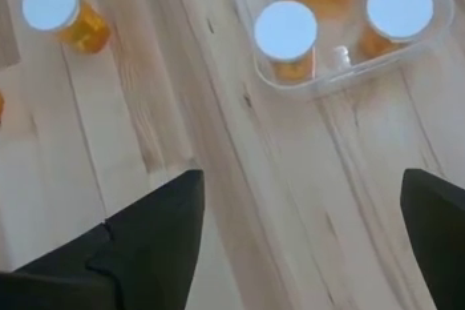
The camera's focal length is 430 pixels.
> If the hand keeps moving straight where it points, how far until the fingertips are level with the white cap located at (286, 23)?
21.3 centimetres
